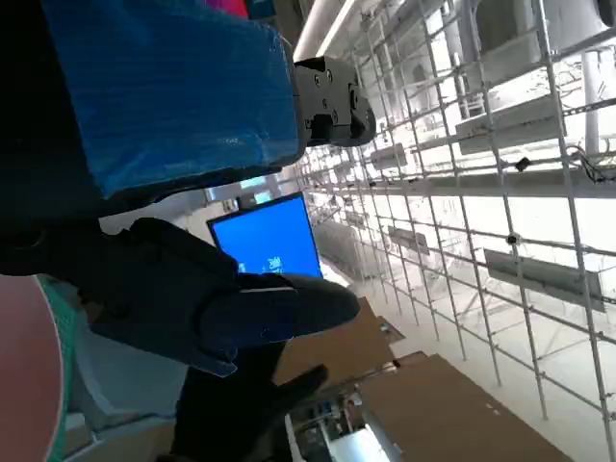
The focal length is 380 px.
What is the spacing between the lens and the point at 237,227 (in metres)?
1.309

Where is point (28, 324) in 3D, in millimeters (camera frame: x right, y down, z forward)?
(-229, 75, 308)

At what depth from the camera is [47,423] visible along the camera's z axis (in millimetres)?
281

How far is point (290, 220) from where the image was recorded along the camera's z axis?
135.0 centimetres

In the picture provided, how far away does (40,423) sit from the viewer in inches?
11.01

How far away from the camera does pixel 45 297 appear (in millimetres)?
314

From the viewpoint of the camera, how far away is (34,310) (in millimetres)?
310

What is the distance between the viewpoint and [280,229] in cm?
134.9

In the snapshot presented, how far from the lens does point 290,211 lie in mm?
1341

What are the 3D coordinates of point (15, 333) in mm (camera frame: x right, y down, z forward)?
(-236, 81, 303)

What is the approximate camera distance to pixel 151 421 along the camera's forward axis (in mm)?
1117
